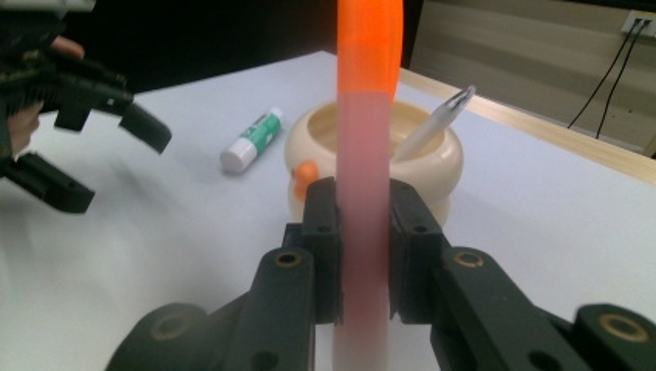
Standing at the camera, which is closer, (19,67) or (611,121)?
(19,67)

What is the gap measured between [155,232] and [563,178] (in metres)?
0.362

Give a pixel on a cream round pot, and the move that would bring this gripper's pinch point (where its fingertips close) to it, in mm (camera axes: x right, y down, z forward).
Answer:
[429, 176], offset (41, -13, 51)

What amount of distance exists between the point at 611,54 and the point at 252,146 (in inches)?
53.56

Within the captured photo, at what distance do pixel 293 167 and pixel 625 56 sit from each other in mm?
1411

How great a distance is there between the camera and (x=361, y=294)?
8.5 centimetres

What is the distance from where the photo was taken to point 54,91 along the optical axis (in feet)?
0.737

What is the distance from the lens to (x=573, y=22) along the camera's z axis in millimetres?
1163

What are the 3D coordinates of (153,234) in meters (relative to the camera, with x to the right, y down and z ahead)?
(-0.131, 0.036, 0.254)

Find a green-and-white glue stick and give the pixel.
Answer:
(251,139)

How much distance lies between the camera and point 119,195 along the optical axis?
28.9 cm

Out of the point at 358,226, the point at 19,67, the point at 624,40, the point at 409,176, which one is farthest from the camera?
the point at 624,40

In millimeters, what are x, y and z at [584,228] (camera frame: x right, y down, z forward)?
(204, 33, 264)

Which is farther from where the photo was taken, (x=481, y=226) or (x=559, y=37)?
(x=559, y=37)

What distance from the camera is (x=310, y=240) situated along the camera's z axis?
0.242 ft

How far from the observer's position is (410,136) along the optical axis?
0.183 m

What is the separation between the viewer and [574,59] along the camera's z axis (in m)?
1.195

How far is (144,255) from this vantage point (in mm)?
237

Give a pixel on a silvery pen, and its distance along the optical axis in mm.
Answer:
(433,125), 177 mm

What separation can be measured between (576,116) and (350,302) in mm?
1522
